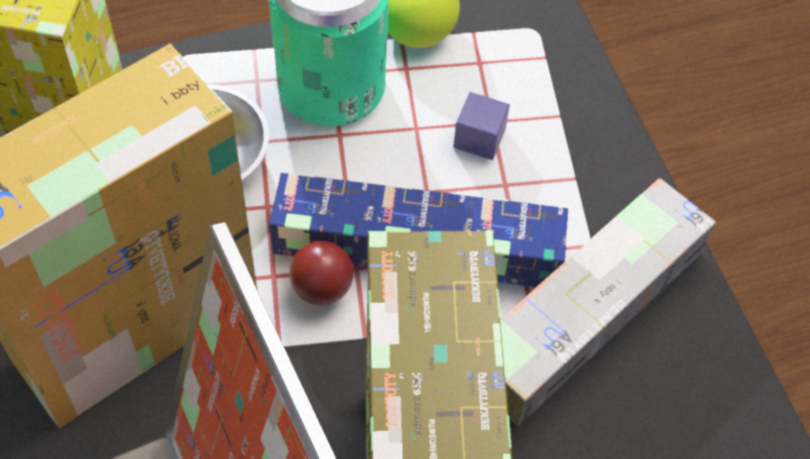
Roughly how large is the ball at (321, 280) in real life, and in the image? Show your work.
Actual size ≈ 4.2 cm
Opposite edges: (321, 241), (321, 305)
Size in pixels = 305 - 241 = 64 px
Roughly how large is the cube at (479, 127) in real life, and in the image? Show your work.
Actual size ≈ 4.2 cm
Opposite edges: (472, 153), (489, 98)
Size in pixels = √((489 - 472)² + (153 - 98)²) = 58 px
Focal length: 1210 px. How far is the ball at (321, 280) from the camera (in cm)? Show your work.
Distance from the camera = focal length × actual size / size in pixels = 1210 × 4.2 / 64 = 79.4 cm
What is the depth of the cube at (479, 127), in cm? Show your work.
Distance from the camera = focal length × actual size / size in pixels = 1210 × 4.2 / 58 = 87.6 cm
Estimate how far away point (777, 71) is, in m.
1.94
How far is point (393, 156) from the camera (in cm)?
88.5
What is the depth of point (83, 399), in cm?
75.9
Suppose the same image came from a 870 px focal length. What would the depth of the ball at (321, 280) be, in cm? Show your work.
Distance from the camera = focal length × actual size / size in pixels = 870 × 4.2 / 64 = 57.1 cm
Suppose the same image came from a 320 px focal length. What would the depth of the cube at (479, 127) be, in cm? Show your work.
Distance from the camera = focal length × actual size / size in pixels = 320 × 4.2 / 58 = 23.2 cm
